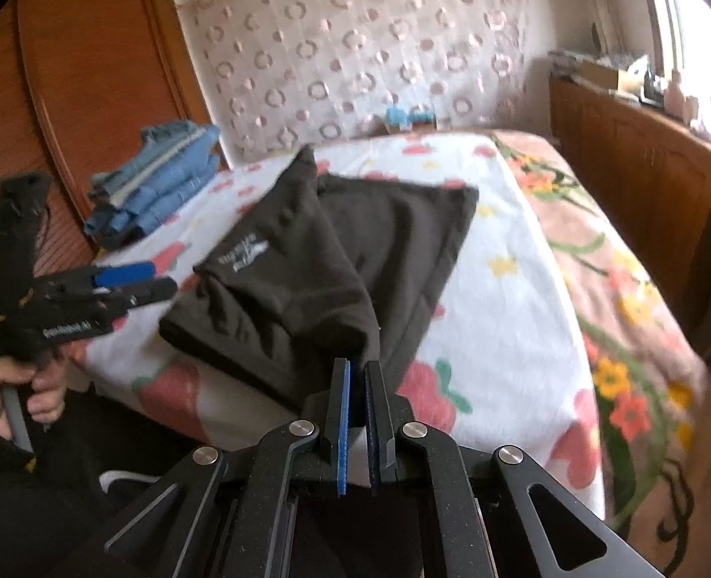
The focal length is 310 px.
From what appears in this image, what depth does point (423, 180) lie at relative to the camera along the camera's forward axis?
335 millimetres

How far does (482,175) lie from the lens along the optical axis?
31.9cm

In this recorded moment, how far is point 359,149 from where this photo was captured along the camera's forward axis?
473mm

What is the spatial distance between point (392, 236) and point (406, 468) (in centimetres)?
21.0

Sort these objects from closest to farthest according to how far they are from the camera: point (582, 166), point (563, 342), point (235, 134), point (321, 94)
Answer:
point (563, 342) → point (582, 166) → point (321, 94) → point (235, 134)

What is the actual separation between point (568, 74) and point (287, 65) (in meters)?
1.853

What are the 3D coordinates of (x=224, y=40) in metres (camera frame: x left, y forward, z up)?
(0.941, 1.553, 1.794)

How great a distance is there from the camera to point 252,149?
2.174 m

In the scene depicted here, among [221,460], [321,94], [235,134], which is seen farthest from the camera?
[235,134]

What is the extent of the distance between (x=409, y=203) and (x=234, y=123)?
233.0 cm

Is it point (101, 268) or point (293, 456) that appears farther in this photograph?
point (101, 268)

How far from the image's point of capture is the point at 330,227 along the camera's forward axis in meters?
0.258

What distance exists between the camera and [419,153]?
1.342 ft

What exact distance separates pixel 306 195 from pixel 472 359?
0.709 feet

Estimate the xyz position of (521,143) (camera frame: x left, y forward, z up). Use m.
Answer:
(-0.726, 1.109, 0.630)

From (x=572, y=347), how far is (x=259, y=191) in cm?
42.8

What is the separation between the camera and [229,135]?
210.3 centimetres

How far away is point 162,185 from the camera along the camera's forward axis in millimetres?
422

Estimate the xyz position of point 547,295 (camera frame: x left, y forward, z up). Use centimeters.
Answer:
(-12.5, 17.5, -0.5)

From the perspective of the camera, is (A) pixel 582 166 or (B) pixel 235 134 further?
(B) pixel 235 134

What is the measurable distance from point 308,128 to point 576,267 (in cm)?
203.8

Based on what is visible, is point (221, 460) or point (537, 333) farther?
point (537, 333)

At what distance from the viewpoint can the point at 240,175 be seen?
0.527 metres
